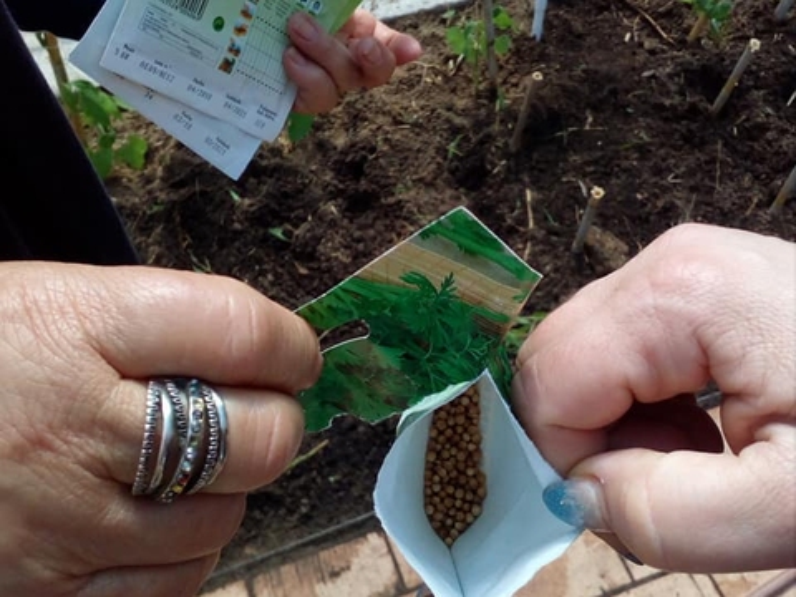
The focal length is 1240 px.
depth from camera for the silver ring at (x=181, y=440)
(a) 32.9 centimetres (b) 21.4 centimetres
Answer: b
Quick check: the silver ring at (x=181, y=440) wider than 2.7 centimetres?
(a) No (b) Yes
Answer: a
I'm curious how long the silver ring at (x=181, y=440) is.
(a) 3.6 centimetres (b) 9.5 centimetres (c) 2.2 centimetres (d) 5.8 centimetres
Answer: c
